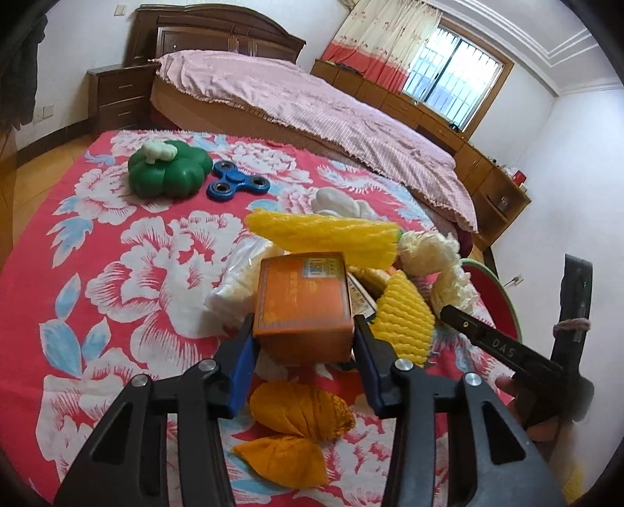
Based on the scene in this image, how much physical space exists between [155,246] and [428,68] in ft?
12.759

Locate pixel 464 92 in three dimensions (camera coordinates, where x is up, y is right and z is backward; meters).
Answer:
(2.354, 2.204, -2.242)

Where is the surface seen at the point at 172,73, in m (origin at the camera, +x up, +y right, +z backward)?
(1.074, -0.795, -0.907)

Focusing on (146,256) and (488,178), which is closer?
(146,256)

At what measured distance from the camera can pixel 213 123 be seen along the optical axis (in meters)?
0.926

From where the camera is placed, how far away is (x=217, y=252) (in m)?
0.180

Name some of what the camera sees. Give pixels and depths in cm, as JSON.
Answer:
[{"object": "orange carton", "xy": [303, 300], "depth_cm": 10.3}]

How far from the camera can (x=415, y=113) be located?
238.5cm

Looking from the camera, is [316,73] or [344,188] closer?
[344,188]

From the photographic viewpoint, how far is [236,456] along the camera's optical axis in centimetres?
9.3

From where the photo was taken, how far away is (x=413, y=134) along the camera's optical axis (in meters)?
1.670

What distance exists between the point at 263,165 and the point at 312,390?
273 mm

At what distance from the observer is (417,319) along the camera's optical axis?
6.32 inches

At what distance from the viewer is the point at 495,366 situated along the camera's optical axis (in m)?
0.211

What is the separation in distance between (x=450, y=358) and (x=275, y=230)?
210 mm

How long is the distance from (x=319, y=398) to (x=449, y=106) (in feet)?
12.607

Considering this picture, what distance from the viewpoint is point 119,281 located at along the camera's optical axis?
0.422 feet

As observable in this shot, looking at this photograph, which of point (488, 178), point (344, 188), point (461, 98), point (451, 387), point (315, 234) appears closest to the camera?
point (451, 387)
